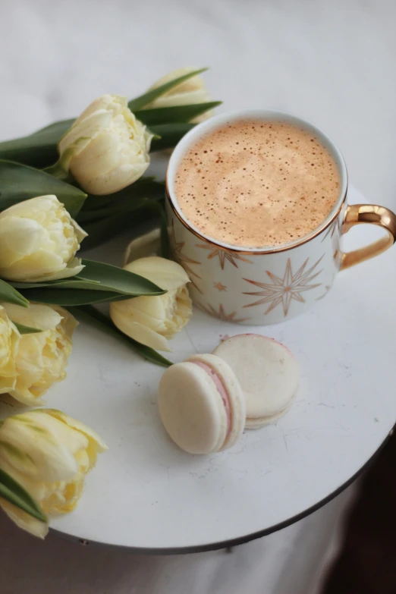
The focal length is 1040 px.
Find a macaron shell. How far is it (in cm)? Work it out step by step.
Position in the image: (231, 394)
Edges: (215, 355), (240, 438)
Apparent size = sqrt((240 - 215)^2 + (438 - 355)^2) = 87 px
True size: about 3.9 cm
Distance from the camera = focal length * true size / apparent size = 1040 * 3.9 / 87 = 46.6 cm
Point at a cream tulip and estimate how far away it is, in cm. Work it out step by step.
Position in the image: (105, 146)
Edges: (90, 193), (122, 97)
Apparent size = sqrt((122 - 90)^2 + (193 - 97)^2) = 101 px
True size: about 4.8 cm
Distance from the camera = focal length * true size / apparent size = 1040 * 4.8 / 101 = 49.4 cm
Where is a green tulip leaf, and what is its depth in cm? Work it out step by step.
Position in the image: (90, 287)
Edges: (14, 287), (165, 291)
Apparent size = sqrt((165 - 14)^2 + (291 - 287)^2) = 151 px
True size: about 7.0 cm
Distance from the camera = focal length * true size / apparent size = 1040 * 7.0 / 151 = 48.2 cm
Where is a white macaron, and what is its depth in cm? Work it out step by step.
Position in the image: (202, 404)
Edges: (189, 357), (214, 451)
Apparent size = sqrt((214 - 189)^2 + (451 - 357)^2) = 97 px
True size: about 4.4 cm
Distance from the camera = focal length * true size / apparent size = 1040 * 4.4 / 97 = 47.2 cm
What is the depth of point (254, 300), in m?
0.509
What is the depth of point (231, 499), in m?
0.473
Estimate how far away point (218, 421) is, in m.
0.463
